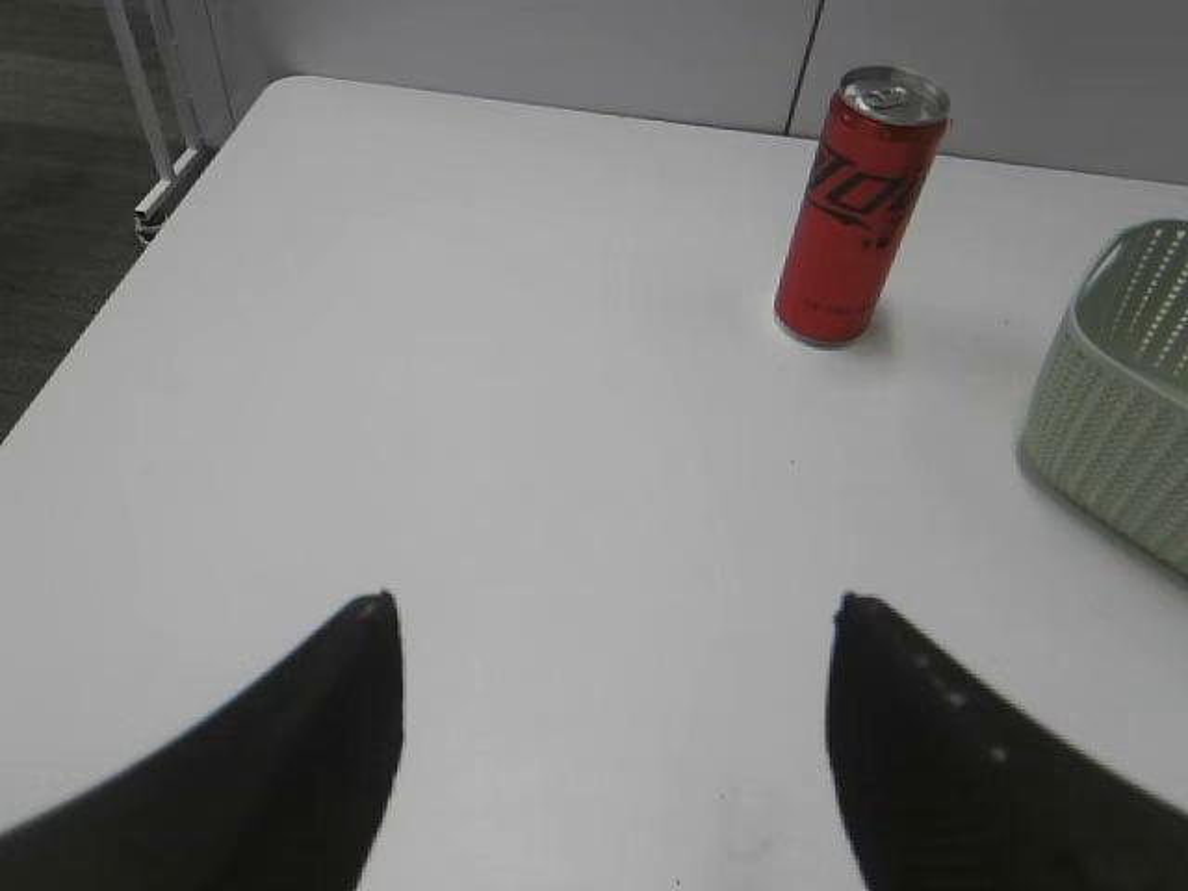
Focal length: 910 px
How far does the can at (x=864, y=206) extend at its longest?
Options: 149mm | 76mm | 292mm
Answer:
149mm
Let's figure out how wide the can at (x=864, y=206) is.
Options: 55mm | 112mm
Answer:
55mm
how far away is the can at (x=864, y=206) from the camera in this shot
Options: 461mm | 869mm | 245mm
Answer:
461mm
